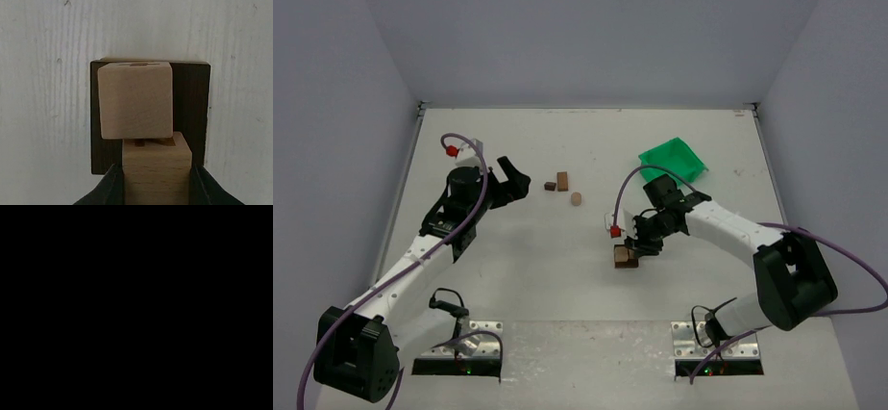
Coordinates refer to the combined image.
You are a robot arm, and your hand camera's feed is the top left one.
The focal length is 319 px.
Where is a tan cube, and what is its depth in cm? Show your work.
Position in the image: (155, 169)
Edges: (123, 175), (190, 172)
Size in the image = sqrt((190 - 123)^2 + (175 - 172)^2) = 67 px
Actual size: about 2.8 cm
Depth = focal length * actual size / size in the image = 319 * 2.8 / 67 = 13.3 cm
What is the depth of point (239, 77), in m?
0.186
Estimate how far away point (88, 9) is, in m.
0.175
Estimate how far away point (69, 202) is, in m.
0.202
